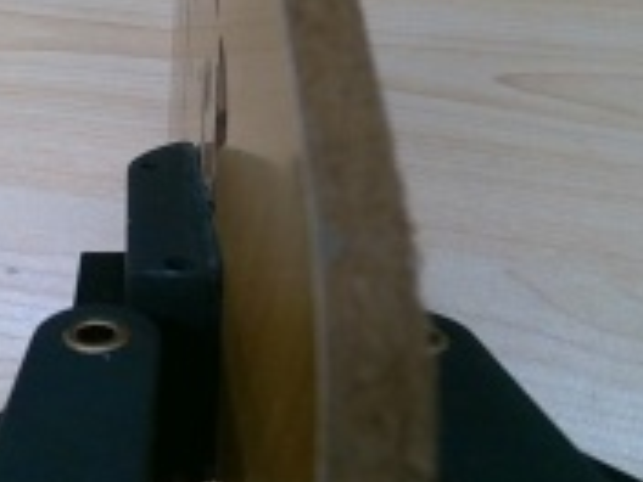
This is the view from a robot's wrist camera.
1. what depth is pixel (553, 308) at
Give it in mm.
204 millimetres from the camera.
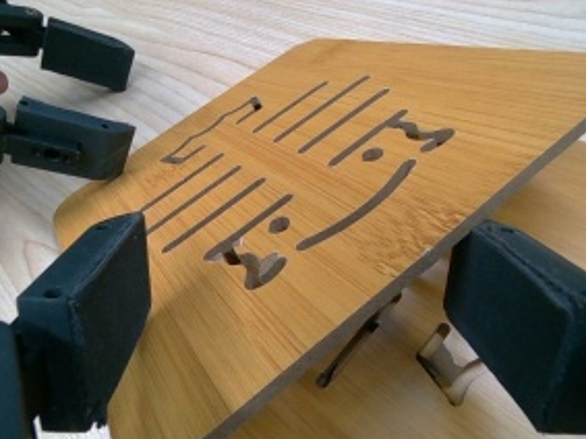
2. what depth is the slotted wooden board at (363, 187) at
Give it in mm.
102 millimetres from the camera.
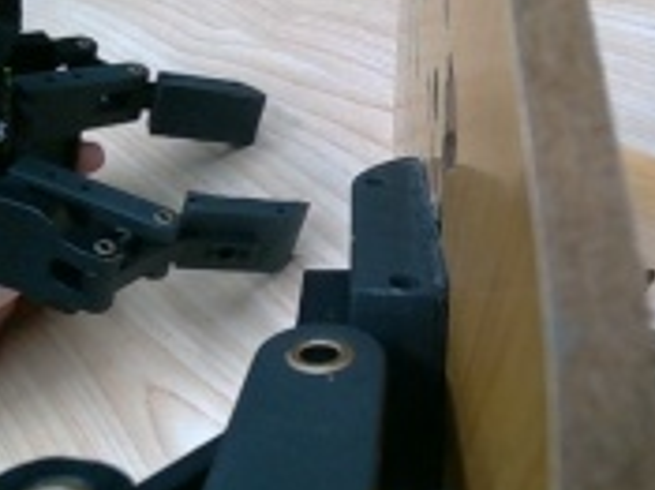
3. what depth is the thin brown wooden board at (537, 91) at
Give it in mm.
59 millimetres from the camera.
